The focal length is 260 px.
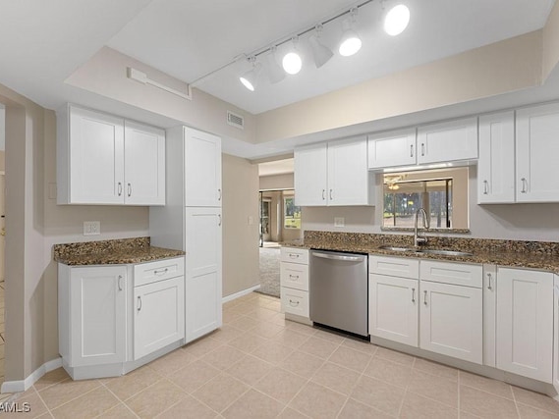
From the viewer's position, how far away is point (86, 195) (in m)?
2.13

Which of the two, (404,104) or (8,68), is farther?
(404,104)

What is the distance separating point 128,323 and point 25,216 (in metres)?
1.13

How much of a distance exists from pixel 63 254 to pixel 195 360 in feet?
4.77

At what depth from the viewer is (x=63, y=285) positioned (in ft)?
6.96

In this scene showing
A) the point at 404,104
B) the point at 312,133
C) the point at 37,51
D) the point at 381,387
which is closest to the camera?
the point at 37,51

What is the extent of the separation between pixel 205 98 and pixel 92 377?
2.68 m

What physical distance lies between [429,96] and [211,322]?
9.81ft

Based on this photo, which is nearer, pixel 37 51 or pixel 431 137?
pixel 37 51

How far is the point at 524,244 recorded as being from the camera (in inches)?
93.1

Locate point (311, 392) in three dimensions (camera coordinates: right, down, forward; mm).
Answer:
(235, 1332, 1929)

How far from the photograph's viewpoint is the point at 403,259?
7.99 ft

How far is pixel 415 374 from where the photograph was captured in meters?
2.14

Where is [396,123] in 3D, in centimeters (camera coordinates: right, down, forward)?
(114, -84, 259)

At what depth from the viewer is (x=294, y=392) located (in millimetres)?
1918

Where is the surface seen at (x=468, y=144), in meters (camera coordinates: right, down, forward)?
(1.69, -0.58, 2.39)

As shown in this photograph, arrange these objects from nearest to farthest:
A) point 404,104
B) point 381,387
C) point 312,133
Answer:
point 381,387
point 404,104
point 312,133

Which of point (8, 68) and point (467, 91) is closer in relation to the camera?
point (8, 68)

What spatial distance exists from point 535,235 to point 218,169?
10.0 feet

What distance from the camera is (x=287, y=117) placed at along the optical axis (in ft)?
10.1

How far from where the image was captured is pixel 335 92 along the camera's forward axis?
107 inches

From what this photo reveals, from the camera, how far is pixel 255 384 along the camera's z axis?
2.01 metres

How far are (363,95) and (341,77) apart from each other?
287 mm
